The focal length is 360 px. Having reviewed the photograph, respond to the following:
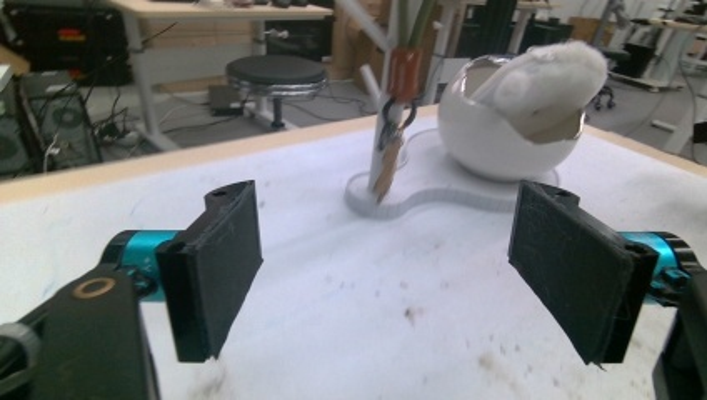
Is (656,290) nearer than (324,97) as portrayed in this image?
Yes

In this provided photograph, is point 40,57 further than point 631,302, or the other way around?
point 40,57

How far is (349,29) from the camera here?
8.764 feet

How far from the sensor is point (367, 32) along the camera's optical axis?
9.83 inches

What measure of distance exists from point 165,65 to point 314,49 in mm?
1371

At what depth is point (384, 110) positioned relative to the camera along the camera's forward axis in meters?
0.281

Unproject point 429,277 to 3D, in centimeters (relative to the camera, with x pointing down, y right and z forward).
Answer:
(5.6, 5.5, 25.8)

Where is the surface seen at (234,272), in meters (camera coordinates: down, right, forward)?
(0.018, -0.028, 0.086)

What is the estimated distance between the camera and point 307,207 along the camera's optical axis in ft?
1.029

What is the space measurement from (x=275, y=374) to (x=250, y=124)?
193.1cm

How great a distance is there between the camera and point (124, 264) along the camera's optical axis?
76mm

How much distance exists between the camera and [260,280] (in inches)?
9.36

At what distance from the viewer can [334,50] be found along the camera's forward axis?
2743mm

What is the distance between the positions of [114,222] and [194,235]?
245 millimetres

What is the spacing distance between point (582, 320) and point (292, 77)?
1.063 metres

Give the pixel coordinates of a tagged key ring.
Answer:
(389,154)

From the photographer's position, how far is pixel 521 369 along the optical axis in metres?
0.204

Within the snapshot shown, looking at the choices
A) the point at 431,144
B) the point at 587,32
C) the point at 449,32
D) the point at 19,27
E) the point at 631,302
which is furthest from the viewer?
the point at 587,32
